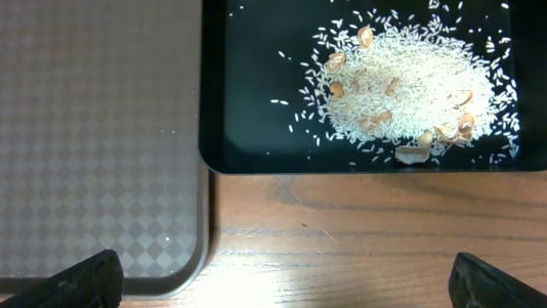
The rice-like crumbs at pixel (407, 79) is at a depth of 27.8 cm.
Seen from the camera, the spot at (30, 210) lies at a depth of 30.8 cm.
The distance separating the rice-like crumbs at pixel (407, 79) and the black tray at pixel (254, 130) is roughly 13.7 cm.
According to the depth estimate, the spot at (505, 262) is 26.0 cm from the camera.
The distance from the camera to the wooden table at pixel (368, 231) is 27.6 cm.
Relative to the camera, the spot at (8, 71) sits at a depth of 32.7 cm.
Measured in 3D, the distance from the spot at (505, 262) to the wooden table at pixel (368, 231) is 11.2 cm.
